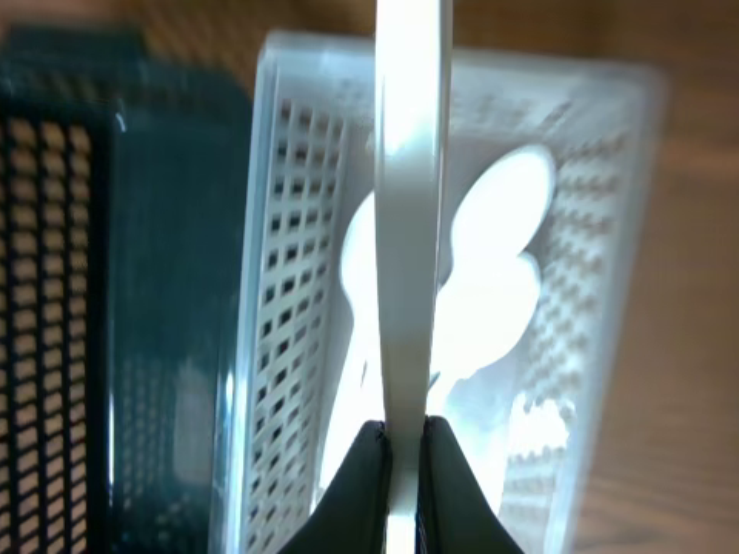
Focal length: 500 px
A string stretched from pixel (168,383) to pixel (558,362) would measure 21.3 centimetres.
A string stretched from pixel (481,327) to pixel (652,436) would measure 10.4 centimetres.
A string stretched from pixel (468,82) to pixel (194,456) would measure 25.4 centimetres.
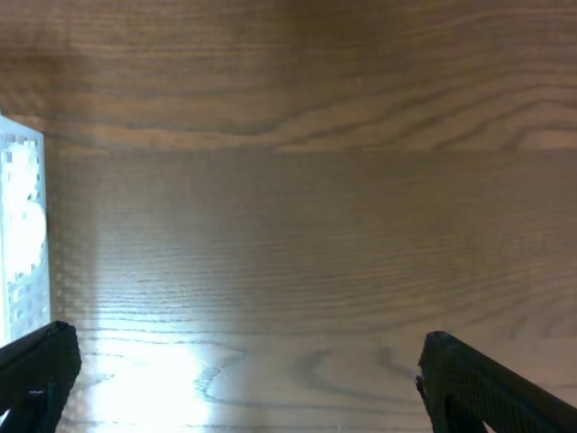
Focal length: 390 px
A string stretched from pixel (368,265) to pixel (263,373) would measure 13.6 centimetres.
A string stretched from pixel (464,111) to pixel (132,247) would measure 31.5 centimetres.
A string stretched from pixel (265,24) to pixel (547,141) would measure 27.6 centimetres.
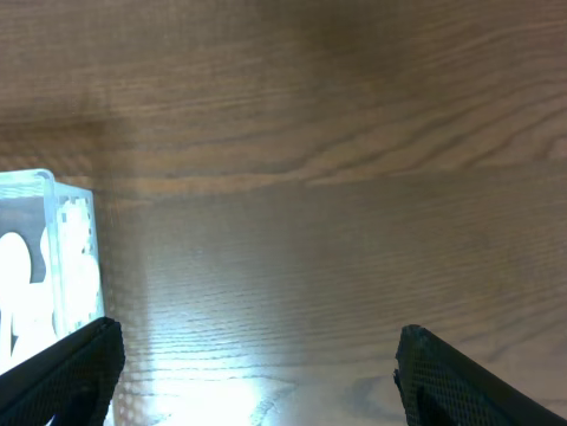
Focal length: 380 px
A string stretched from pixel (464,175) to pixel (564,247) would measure 11.3 centimetres.
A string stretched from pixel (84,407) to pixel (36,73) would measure 35.0 centimetres.
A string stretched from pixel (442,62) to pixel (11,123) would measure 39.3 centimetres.
